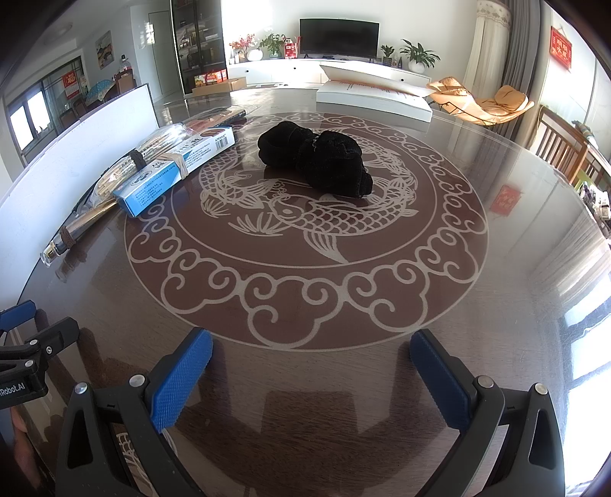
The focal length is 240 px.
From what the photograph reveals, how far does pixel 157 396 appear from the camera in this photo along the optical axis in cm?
5.5

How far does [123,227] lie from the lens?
167mm

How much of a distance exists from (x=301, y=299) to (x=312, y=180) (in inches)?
3.86

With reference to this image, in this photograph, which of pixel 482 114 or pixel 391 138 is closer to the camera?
pixel 391 138

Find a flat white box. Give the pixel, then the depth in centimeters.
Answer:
(374, 96), 31.8 centimeters

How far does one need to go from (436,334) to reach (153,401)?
135 mm

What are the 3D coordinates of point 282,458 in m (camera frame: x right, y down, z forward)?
(-0.012, 0.089, 0.079)

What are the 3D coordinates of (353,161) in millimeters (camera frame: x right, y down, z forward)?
(32, -74, 159)

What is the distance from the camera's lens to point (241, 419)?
8.9 cm

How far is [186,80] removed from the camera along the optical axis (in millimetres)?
2318

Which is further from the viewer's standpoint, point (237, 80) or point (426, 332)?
point (237, 80)

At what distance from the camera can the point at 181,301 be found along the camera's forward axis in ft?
0.413

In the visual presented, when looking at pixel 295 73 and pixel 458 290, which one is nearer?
pixel 458 290

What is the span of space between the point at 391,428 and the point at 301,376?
0.171ft

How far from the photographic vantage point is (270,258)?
0.145 meters

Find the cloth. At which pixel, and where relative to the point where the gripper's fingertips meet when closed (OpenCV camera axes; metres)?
[317, 157], offset (0.005, -0.117, 0.037)

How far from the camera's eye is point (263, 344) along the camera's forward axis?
4.44 inches

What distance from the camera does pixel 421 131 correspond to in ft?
0.941

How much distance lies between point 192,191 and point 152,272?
8.9 cm
